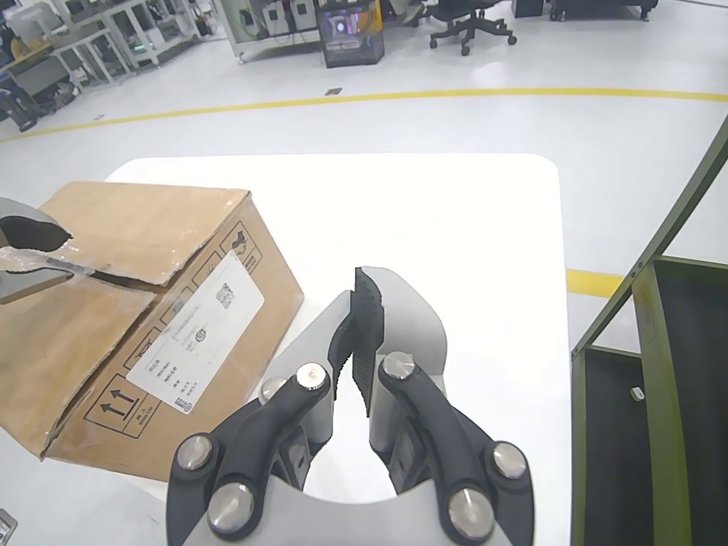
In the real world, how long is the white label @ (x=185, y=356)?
12.9 cm
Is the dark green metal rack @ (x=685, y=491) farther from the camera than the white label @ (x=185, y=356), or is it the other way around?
the dark green metal rack
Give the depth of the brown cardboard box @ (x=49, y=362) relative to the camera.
21.6 cm
